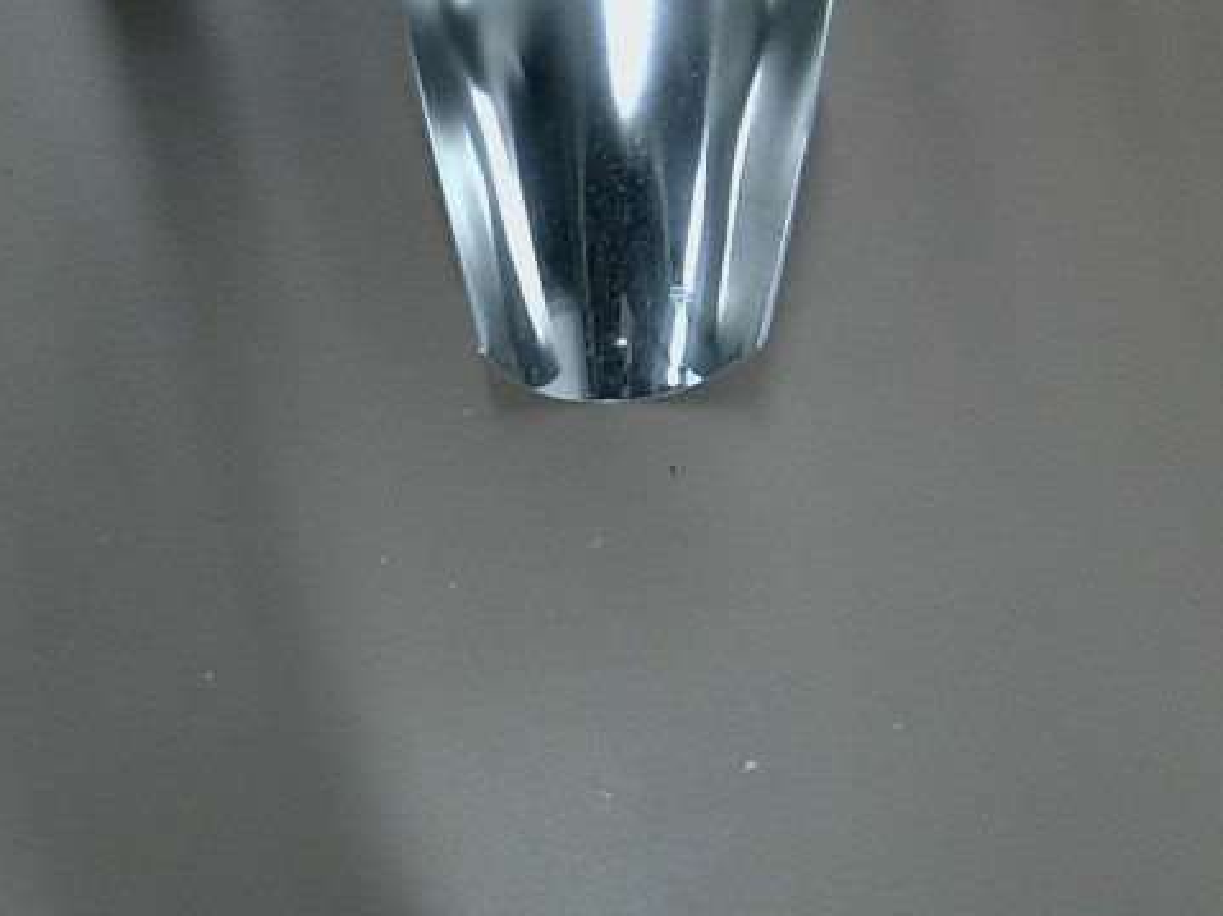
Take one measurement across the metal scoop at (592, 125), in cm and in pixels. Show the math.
Real size ≈ 9.1 cm
Opposite edges: (428, 125), (809, 125)
Size in pixels = 809 - 428 = 381 px
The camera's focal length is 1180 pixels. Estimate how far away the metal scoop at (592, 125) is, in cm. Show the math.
Distance from the camera = focal length · real size / size in pixels = 1180 · 9.1 / 381 = 28.2 cm
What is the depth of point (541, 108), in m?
0.279
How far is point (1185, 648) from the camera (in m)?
0.307
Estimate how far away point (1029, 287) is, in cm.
30.3
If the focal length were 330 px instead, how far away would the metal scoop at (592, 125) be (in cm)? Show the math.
Distance from the camera = focal length · real size / size in pixels = 330 · 9.1 / 381 = 7.9 cm
